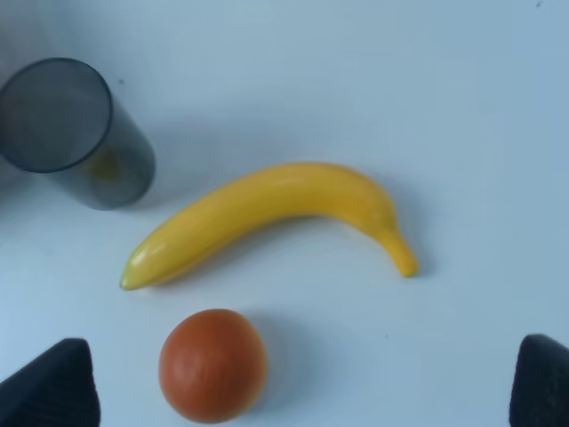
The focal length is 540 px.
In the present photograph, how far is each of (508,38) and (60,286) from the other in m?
0.380

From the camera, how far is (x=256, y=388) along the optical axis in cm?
32.3

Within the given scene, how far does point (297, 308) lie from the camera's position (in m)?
0.374

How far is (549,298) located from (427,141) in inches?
5.39

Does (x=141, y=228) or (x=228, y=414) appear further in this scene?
(x=141, y=228)

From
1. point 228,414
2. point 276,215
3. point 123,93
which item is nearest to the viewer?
point 228,414

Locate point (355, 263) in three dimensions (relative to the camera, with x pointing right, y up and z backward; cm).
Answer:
(4.8, -3.4, -38.0)

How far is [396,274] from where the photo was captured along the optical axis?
1.239ft

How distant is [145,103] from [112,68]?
4.1 centimetres

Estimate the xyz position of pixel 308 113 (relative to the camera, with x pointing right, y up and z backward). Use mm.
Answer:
(16, 77, -412)

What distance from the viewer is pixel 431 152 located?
0.400m

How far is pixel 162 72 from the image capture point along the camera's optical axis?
42.7 centimetres

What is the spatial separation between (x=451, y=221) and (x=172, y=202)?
20.1 centimetres

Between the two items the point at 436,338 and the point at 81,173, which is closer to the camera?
the point at 81,173

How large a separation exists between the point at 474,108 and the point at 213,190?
203 millimetres

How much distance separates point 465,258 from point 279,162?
0.149 metres

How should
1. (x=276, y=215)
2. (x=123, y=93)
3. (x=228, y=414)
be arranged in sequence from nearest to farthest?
(x=228, y=414) < (x=276, y=215) < (x=123, y=93)

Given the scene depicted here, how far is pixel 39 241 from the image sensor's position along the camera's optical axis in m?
0.395

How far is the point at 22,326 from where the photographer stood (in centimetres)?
37.9

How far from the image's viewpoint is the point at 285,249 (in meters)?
0.384

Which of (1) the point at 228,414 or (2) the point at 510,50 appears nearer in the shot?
(1) the point at 228,414

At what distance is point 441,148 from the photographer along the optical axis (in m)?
0.400

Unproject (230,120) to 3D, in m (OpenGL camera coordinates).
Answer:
(-0.043, 0.072, -0.414)
